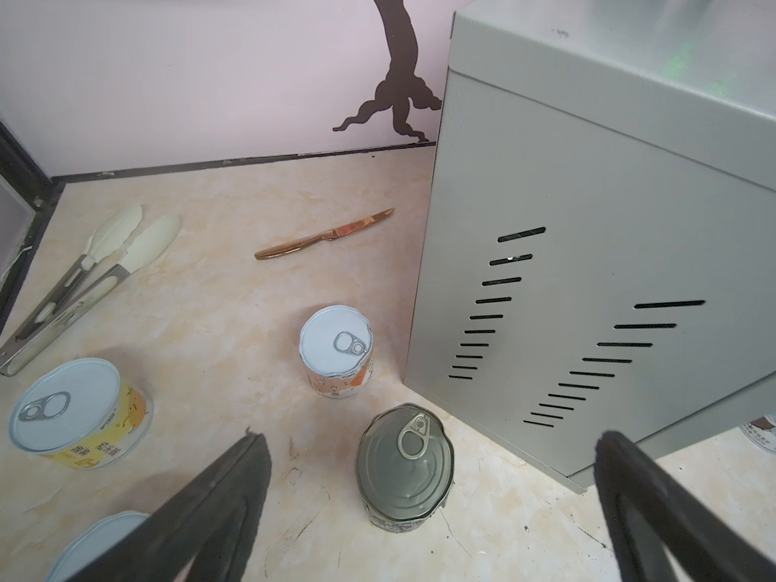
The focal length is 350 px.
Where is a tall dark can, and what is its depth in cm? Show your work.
Pixel: (405, 466)
Edge pixels: (358, 486), (453, 448)
Apparent size = sqrt((453 - 358)^2 + (486 - 448)^2) = 102 px
True size ≈ 7.3 cm
Distance from the camera = focal length * true size / apparent size = 350 * 7.3 / 102 = 25.0 cm
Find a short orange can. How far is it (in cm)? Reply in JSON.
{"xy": [338, 351], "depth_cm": 35.0}
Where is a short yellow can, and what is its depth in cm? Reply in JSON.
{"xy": [81, 418], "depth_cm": 28.9}
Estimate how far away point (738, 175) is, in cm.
12.2
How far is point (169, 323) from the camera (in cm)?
41.0
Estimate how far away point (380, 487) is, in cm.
24.5
